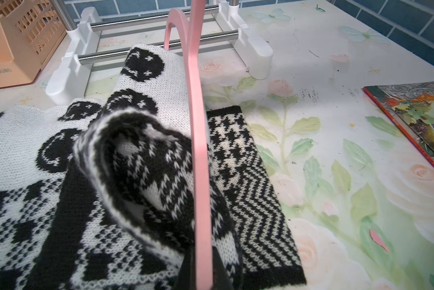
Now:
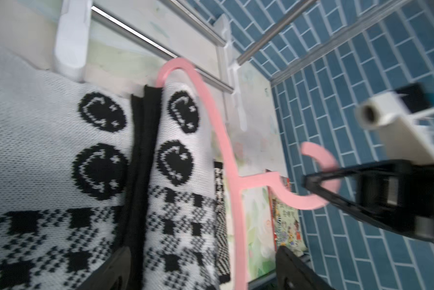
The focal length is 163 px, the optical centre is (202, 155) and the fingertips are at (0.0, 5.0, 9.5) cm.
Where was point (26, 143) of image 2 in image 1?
[13, 147]
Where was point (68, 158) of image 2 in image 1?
[37, 148]
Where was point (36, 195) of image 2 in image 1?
[8, 180]
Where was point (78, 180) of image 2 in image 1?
[39, 161]
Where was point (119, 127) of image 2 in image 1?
[87, 115]
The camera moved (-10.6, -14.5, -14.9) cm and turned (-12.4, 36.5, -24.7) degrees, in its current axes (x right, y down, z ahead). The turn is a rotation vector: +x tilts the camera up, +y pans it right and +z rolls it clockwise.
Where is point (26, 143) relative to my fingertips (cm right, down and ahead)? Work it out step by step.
In image 1: (13, 147)
Lens distortion: small
Corrected for the turn = (13, 147) rotated by (12.4, -36.5, 24.7) degrees = (-2984, -1607)
Shift in x = -2984 - 26 = -3010 px
Pixels from centre = -2984 - 202 = -3186 px
Depth = (focal length * move right - pixels from centre * move ahead) / shift = (163 * (-10.6) - (-3186) * (-14.9)) / (-3010) = (-1727.8 - 47471.4) / (-3010) = -49199.2 / (-3010) = 16.3 cm
Right of the camera = (x - centre x) * depth / focal length = (26 - 202) * 16.3 / 163 = -17.6 cm
Down from the camera = (y - centre y) * depth / focal length = (143 - 155) * 16.3 / 163 = -1.2 cm
Offset = (right, down, depth) - fingertips = (-17.6, -1.2, 16.3) - (0.0, 5.0, 9.5) = (-17.6, -6.2, 6.8) cm
Is that point where the fingertips would close? no
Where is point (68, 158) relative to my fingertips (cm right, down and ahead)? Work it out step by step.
In image 1: (37, 148)
Lens distortion: small
Corrected for the turn = (37, 148) rotated by (12.4, -36.5, 24.7) degrees = (-1061, -548)
Shift in x = -1061 - 68 = -1129 px
Pixels from centre = -1061 - 202 = -1263 px
Depth = (focal length * move right - pixels from centre * move ahead) / shift = (163 * (-10.6) - (-1263) * (-14.9)) / (-1129) = (-1727.8 - 18818.7) / (-1129) = -20546.5 / (-1129) = 18.2 cm
Right of the camera = (x - centre x) * depth / focal length = (68 - 202) * 18.2 / 163 = -15.0 cm
Down from the camera = (y - centre y) * depth / focal length = (158 - 155) * 18.2 / 163 = 0.3 cm
Offset = (right, down, depth) - fingertips = (-15.0, 0.3, 18.2) - (0.0, 5.0, 9.5) = (-15.0, -4.7, 8.7) cm
Is that point where the fingertips would close? no
